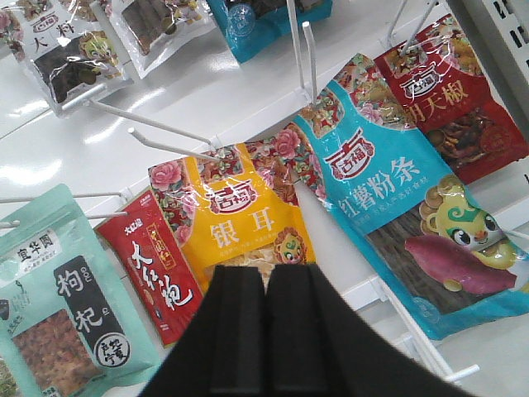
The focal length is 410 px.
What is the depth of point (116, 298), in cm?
36.7
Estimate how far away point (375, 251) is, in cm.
56.5
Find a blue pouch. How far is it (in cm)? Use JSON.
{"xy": [440, 251], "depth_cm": 49.3}
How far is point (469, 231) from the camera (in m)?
0.473
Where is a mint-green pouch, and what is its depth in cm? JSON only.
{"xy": [74, 338], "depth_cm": 36.2}
